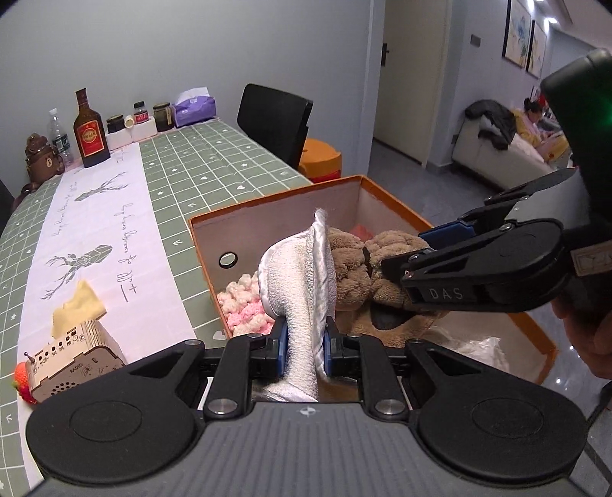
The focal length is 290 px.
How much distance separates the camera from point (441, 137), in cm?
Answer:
roughly 206.1 centimeters
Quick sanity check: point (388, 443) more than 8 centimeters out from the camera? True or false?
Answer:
false
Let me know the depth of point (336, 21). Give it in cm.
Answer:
roughly 96.3 centimeters
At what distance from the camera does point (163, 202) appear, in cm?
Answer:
roughly 49.8 centimeters
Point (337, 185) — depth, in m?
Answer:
roughly 0.333 meters
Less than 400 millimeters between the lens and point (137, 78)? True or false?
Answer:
false
